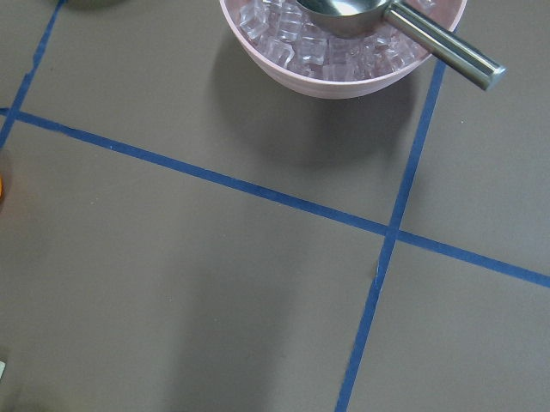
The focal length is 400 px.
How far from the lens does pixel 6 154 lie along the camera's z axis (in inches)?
15.65

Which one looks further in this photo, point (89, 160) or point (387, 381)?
point (89, 160)

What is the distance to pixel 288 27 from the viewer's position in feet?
1.156

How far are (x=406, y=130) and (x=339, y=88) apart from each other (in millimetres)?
112

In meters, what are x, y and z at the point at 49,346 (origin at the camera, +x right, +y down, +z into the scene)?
(-0.210, 0.131, 0.367)

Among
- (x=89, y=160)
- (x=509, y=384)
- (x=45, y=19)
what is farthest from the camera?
(x=45, y=19)

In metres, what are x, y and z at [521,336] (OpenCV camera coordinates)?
(0.219, 0.117, 0.353)

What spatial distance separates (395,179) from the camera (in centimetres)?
37.8

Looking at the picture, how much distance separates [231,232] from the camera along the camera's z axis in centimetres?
37.7

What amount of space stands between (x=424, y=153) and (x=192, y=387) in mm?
306

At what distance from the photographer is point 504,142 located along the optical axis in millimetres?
380

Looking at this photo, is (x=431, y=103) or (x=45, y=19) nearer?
(x=431, y=103)

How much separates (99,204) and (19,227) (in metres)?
0.081

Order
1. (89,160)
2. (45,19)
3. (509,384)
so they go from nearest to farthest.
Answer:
(509,384) < (89,160) < (45,19)

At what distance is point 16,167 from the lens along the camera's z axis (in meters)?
0.395

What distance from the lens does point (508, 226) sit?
36.8 centimetres

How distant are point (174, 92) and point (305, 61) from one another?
0.455 ft

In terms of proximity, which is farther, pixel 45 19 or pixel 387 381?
pixel 45 19

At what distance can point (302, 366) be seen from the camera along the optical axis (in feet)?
1.168

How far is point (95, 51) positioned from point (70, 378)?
12.63 inches

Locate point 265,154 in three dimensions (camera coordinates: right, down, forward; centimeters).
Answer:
(-1.1, -4.9, 38.7)

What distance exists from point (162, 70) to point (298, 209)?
0.198 meters

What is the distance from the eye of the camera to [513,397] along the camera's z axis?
13.62 inches
